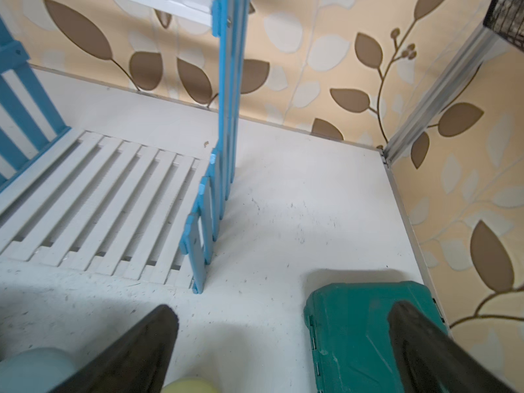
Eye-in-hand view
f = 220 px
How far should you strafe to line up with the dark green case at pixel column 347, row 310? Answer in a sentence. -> The lateral move that lines the hand up with the dark green case is 3.4 inches right.
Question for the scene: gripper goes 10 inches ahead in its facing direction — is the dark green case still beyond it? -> No
